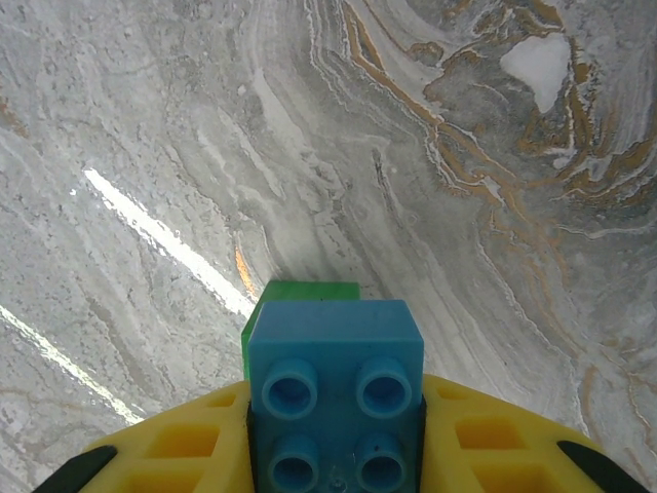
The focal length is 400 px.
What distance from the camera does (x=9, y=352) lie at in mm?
152

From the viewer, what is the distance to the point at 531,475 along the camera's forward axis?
0.191ft

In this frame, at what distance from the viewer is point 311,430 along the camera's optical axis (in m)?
0.075

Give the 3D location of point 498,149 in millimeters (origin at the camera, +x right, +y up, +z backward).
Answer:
(53, 30, -125)

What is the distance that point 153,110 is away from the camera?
126 mm

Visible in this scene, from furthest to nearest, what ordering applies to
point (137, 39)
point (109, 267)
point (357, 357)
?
point (109, 267) → point (137, 39) → point (357, 357)

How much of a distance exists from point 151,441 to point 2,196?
117mm

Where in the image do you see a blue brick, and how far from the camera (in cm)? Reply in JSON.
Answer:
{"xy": [338, 390], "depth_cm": 7.3}

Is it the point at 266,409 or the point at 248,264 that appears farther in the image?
the point at 248,264

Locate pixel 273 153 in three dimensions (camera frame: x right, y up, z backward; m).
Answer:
(-0.018, 0.030, -0.128)

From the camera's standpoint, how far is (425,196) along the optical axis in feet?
0.425

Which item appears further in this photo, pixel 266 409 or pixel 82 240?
pixel 82 240

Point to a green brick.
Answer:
(303, 298)

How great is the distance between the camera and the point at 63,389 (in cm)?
15.6

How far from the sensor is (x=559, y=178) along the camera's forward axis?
126 mm

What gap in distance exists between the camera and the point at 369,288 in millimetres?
139

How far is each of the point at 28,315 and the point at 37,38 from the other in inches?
3.77

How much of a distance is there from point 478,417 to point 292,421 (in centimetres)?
3.4

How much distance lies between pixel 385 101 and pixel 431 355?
0.089m
